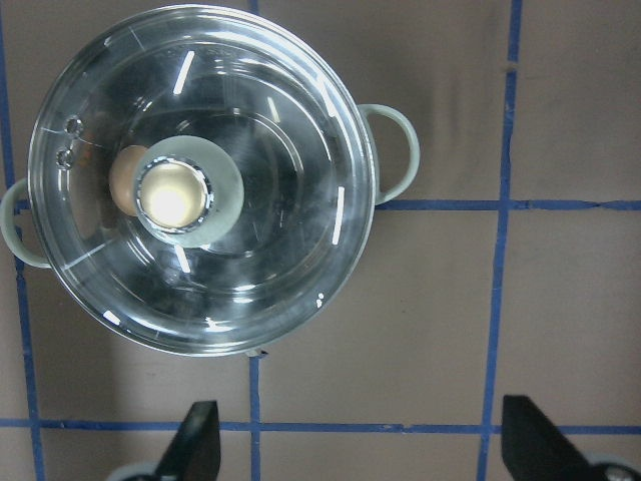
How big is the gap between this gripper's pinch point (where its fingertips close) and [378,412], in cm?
35.6

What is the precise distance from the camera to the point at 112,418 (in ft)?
1.632

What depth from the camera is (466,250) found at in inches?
18.21

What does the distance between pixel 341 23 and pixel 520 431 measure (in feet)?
1.300

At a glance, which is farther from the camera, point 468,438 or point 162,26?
point 468,438

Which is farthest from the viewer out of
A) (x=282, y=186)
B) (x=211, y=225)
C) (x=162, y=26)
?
(x=282, y=186)

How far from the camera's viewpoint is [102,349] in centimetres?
48.6

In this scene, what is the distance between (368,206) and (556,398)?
32.6cm

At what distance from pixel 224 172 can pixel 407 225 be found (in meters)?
0.229

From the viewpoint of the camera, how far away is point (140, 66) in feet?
1.107

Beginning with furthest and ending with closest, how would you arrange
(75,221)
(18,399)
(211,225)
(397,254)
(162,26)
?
(18,399) → (397,254) → (75,221) → (162,26) → (211,225)

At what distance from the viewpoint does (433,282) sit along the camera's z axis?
18.43 inches

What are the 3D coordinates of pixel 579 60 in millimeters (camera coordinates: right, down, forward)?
(240, -168, 433)

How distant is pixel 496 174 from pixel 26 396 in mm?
538

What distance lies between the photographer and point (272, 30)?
30.6cm

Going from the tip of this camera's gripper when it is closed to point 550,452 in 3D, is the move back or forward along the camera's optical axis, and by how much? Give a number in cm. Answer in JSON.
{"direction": "back", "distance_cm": 4.9}

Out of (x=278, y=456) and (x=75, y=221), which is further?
(x=278, y=456)

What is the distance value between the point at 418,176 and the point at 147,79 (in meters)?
0.254

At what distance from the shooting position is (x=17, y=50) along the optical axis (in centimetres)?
44.1

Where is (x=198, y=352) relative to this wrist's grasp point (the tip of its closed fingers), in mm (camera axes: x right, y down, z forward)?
(-104, 26, 188)

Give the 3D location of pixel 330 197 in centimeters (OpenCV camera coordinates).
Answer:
(0.6, -3.3, 35.8)

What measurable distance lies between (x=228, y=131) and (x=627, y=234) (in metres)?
0.396

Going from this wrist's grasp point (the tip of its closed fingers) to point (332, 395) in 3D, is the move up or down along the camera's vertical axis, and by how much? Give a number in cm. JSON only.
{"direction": "down", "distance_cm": 10.5}

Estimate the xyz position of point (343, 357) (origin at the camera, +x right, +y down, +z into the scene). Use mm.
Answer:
(21, 121, 482)

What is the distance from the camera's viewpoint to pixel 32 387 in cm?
49.3

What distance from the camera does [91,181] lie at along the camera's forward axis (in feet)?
1.195

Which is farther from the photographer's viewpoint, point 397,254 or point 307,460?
point 307,460
